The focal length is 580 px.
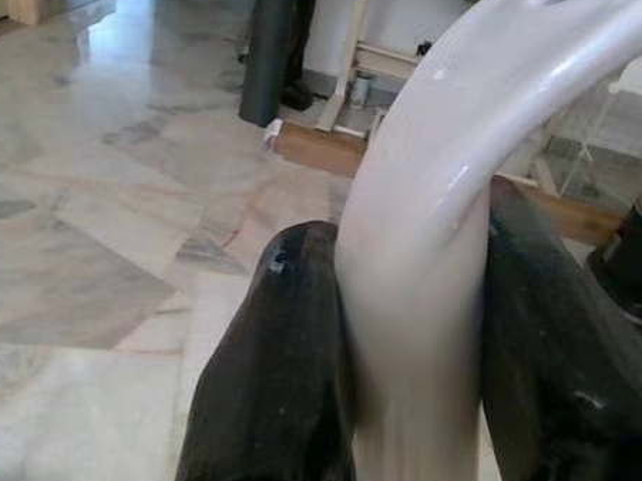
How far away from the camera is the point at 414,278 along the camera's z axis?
6.6 centimetres

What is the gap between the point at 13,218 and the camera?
1101mm

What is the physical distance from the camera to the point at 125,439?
806mm

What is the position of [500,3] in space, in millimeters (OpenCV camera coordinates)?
(24, -31, 73)

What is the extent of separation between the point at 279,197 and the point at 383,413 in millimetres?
1296

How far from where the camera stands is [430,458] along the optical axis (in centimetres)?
8.1

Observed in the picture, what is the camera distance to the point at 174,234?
116.8cm

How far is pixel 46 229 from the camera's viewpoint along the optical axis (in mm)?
1097

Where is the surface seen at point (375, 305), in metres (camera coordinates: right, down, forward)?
(0.007, 0.008, 0.070)

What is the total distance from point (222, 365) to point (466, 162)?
1.45 inches

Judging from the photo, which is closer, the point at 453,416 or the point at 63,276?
the point at 453,416

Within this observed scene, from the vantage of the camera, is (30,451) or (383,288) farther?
(30,451)

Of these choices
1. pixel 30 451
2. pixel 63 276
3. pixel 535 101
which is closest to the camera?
pixel 535 101

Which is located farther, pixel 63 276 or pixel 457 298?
pixel 63 276

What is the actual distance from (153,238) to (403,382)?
1.124 metres

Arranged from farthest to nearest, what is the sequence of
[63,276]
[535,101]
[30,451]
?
[63,276] → [30,451] → [535,101]

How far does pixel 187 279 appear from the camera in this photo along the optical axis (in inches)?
42.18

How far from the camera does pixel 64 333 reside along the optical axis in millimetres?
919

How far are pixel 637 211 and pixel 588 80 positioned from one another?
4.483ft

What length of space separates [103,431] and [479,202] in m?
0.855

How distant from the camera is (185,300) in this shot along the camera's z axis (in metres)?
1.026

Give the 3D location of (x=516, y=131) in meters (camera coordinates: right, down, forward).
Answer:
(0.021, -0.012, 0.060)

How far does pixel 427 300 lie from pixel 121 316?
38.39 inches
